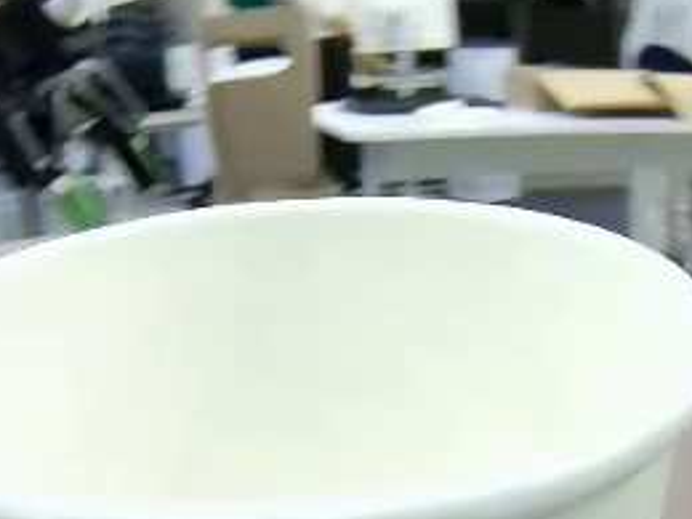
the spot at pixel (259, 81) further than 1.4 m from cam
No
Does the spot at pixel (560, 200) lie farther from the camera than the spot at pixel (25, 227)?
Yes
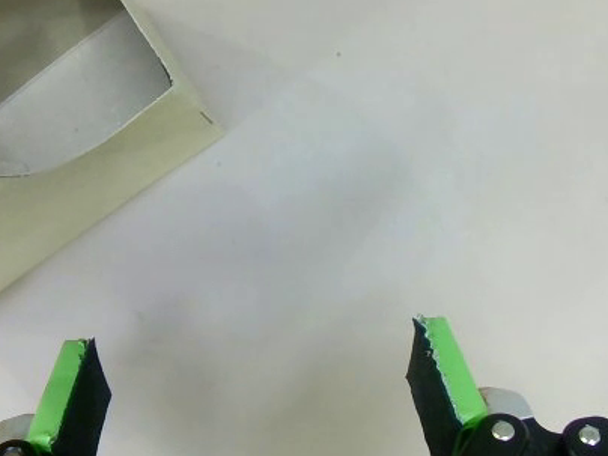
the spot at pixel (289, 443) further than 0.15 m from cam
Yes
Does the spot at pixel (315, 100) lie farther from the camera than the spot at pixel (86, 390)?
Yes
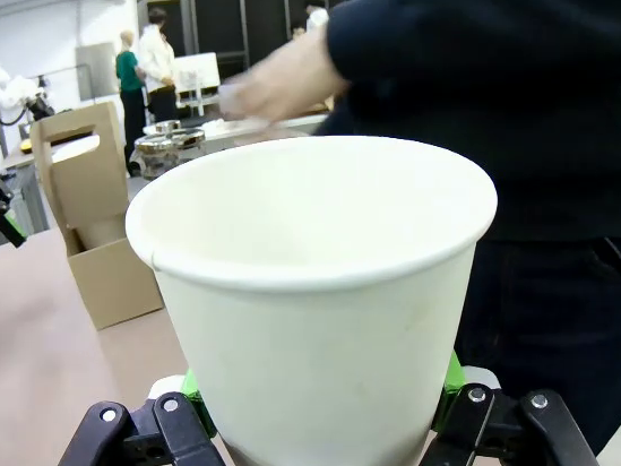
the spot at pixel (37, 302) further than 0.19 m from cam
Yes
Does the spot at pixel (2, 386) lie farther from the camera than the spot at pixel (41, 175)?
No
